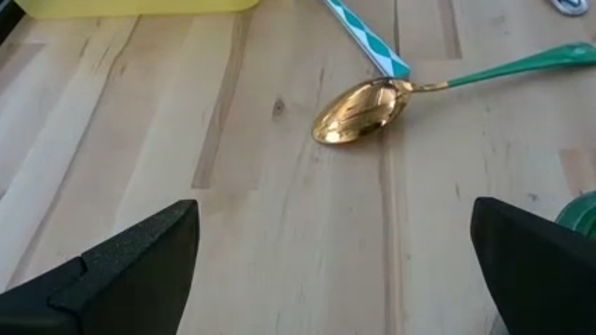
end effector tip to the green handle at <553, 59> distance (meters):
0.252
